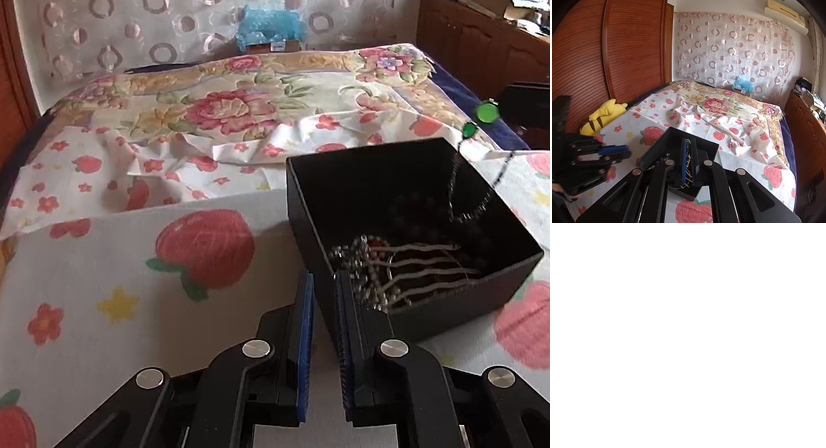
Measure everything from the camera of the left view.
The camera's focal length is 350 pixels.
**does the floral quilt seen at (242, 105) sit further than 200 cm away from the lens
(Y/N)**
N

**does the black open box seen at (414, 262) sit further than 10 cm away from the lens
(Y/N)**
Y

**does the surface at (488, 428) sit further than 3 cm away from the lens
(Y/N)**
Y

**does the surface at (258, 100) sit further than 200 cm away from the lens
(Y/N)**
N

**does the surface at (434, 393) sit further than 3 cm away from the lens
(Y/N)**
Y

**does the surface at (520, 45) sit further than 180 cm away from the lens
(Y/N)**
N

